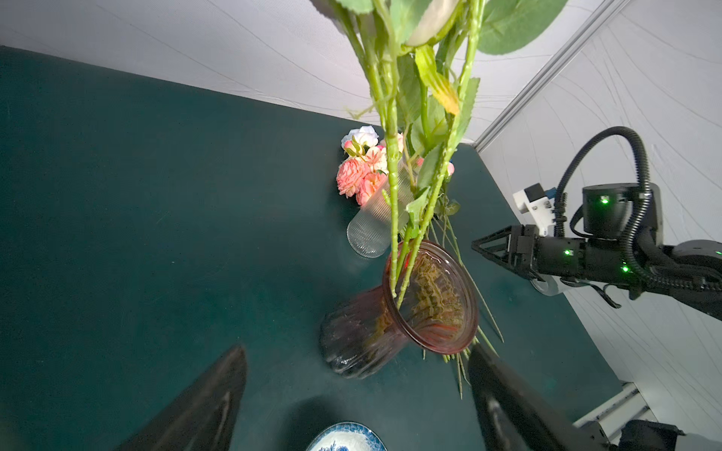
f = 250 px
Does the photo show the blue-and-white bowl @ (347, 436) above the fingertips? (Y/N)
N.
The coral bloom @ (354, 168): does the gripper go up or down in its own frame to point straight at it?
Move down.
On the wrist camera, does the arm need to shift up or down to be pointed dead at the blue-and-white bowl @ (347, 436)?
That's a move down.
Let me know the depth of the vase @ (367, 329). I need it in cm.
It's roughly 27.2 cm from the lens.
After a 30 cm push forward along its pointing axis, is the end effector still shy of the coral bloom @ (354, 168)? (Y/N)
Y.
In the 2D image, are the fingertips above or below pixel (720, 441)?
The fingertips appear above pixel (720, 441) in the 2D image.
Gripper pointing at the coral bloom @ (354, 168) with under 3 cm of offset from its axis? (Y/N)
N.
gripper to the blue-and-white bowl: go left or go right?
Confirmed: left.
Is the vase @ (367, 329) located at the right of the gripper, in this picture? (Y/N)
Y.
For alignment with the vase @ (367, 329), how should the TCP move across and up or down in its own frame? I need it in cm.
Move 1.1 cm to the right and 13.4 cm down.
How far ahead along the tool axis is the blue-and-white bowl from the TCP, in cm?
Approximately 9.0 cm.
